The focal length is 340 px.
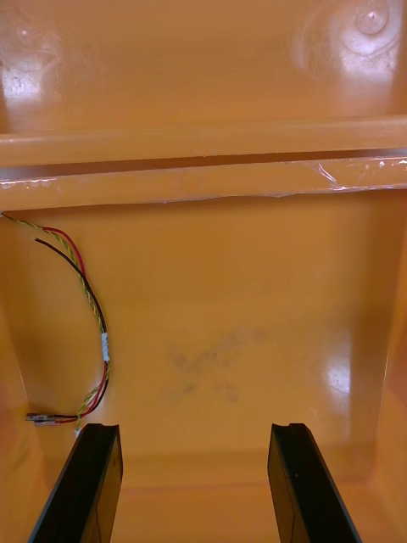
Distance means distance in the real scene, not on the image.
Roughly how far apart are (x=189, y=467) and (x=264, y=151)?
0.280 meters

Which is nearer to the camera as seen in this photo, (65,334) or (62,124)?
(62,124)

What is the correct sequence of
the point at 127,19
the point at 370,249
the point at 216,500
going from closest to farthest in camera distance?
the point at 127,19, the point at 370,249, the point at 216,500

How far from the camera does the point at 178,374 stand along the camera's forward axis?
10.70 inches

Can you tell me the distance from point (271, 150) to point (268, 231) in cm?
8.3

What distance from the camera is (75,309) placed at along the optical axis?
0.832ft

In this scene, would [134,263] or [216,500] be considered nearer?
[134,263]

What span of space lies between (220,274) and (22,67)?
18.3 cm

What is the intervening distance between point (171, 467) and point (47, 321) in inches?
6.86

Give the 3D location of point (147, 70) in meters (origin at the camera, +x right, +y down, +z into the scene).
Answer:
(-0.030, -0.123, 0.204)

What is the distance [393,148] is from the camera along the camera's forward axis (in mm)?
160

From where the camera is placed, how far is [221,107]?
211 millimetres

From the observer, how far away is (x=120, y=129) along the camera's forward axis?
159 millimetres

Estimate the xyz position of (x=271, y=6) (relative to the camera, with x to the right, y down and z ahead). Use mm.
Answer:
(44, -155, 194)

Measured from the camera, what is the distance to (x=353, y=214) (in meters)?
0.232

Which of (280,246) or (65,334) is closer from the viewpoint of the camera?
(280,246)

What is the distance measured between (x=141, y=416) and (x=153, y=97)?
0.246 meters

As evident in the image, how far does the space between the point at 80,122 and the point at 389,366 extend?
0.958 feet

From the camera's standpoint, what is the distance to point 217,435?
0.292 metres

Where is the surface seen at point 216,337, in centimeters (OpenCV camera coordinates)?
(1.6, 5.1, 26.2)

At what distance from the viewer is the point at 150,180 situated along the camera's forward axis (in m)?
0.163

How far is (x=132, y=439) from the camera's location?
0.292m

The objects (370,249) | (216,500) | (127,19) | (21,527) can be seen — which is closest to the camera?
(127,19)
